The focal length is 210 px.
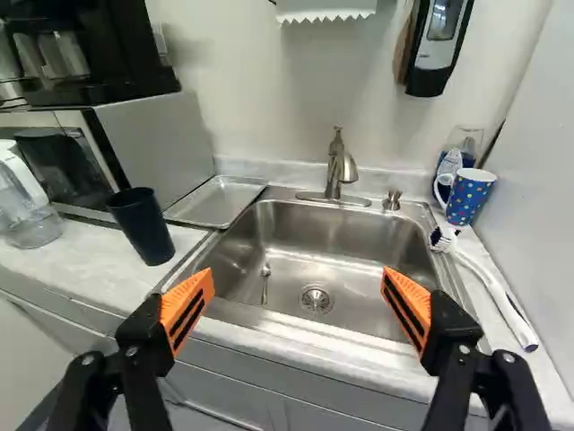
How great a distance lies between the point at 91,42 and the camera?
48.8cm

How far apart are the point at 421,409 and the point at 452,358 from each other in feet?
1.13

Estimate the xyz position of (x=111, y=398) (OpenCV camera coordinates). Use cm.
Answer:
(-9.2, 8.7, 10.4)

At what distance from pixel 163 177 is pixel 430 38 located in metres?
0.76

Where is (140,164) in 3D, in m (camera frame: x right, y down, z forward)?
(-0.404, -0.155, 0.553)

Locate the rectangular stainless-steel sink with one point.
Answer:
(377, 289)

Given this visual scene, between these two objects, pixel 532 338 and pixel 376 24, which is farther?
pixel 376 24

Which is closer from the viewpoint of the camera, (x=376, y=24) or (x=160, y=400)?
(x=160, y=400)

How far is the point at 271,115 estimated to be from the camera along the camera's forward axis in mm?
746

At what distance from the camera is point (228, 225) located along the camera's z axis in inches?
24.09

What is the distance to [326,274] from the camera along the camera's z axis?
0.75 metres

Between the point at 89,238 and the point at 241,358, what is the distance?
0.56m

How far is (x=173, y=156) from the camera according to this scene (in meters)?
0.65

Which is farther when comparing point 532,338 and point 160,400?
point 532,338

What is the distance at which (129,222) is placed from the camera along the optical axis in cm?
42.6

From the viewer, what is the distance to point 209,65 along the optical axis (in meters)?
0.70

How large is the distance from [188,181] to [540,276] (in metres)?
0.91

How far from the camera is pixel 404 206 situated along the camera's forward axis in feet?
2.33
